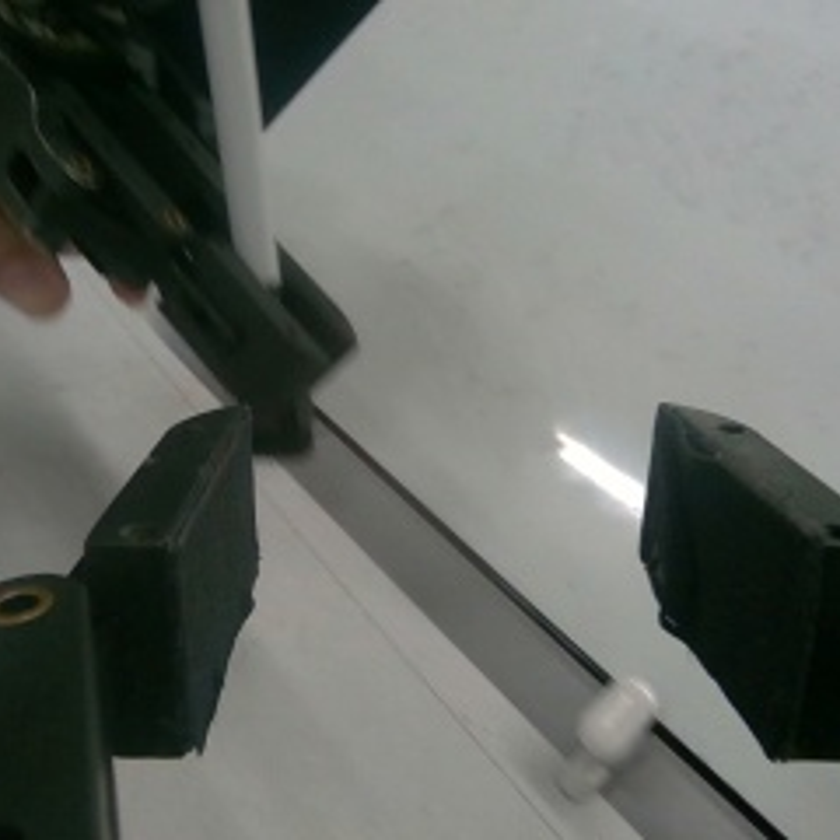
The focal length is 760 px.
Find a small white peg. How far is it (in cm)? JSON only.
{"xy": [614, 726], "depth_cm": 19.4}
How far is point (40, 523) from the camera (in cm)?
26.7
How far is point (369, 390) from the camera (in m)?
0.277
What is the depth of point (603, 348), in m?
0.245
